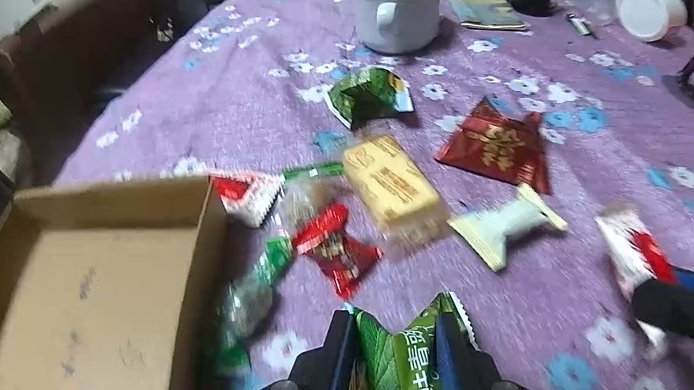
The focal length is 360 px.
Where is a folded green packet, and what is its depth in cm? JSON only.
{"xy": [369, 98], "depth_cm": 23.1}
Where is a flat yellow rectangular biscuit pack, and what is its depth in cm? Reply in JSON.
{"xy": [396, 186], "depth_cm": 19.7}
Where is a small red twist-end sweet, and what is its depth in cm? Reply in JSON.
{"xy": [337, 250], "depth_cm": 16.2}
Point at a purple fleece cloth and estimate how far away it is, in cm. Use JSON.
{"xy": [604, 195], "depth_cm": 20.0}
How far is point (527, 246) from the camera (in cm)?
18.2
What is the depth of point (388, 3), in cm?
26.0
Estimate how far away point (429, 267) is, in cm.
17.7
